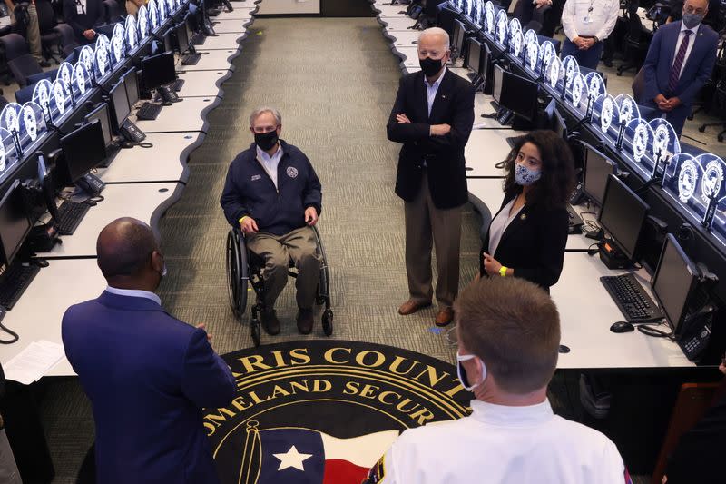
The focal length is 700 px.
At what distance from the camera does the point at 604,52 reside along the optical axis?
34.0 ft

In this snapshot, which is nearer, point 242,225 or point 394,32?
point 242,225

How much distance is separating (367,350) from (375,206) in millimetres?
2034

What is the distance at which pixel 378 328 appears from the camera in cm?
429

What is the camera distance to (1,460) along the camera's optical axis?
2670mm

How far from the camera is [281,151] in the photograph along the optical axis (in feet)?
13.4

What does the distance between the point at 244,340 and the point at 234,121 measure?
4.33 metres

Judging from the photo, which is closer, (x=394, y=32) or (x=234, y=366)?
(x=234, y=366)

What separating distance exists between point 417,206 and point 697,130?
5.05m

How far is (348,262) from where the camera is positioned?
5023mm

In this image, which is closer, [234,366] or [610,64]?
[234,366]

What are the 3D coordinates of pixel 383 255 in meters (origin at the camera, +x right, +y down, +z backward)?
(0.15, 0.10, -5.12)

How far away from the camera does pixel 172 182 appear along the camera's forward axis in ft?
15.9

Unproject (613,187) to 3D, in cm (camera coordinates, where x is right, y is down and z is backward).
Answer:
(131, -28, -365)

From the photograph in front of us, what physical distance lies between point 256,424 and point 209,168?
11.9 feet

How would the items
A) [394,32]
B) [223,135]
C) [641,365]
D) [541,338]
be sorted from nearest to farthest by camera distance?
1. [541,338]
2. [641,365]
3. [223,135]
4. [394,32]

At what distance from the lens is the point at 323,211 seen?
5.80m

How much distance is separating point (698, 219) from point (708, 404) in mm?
929

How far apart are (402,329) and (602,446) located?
9.83ft

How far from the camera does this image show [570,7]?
7.11 metres

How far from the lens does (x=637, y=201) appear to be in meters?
3.37

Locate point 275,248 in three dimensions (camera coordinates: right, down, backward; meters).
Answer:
(-0.50, 0.04, -3.97)

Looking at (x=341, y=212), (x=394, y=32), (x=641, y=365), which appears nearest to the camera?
(x=641, y=365)
